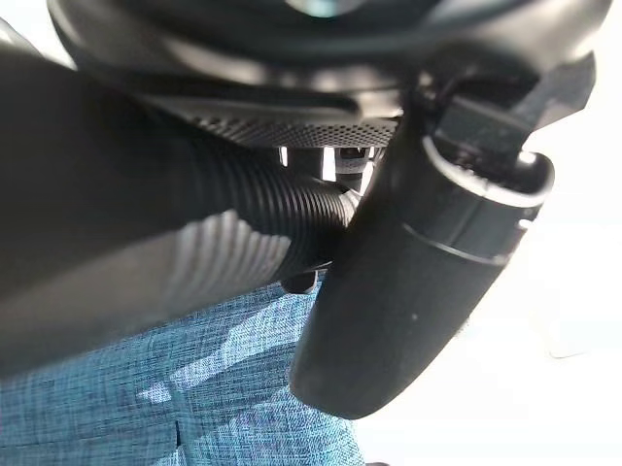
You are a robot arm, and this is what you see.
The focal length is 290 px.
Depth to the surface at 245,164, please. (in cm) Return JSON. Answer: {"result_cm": 6.1}
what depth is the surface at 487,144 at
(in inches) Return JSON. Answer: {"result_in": 2.0}
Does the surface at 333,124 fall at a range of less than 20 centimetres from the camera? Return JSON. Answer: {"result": true}
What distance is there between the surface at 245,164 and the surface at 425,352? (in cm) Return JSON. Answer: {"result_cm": 5.7}
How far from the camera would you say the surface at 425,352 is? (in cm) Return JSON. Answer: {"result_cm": 6.7}
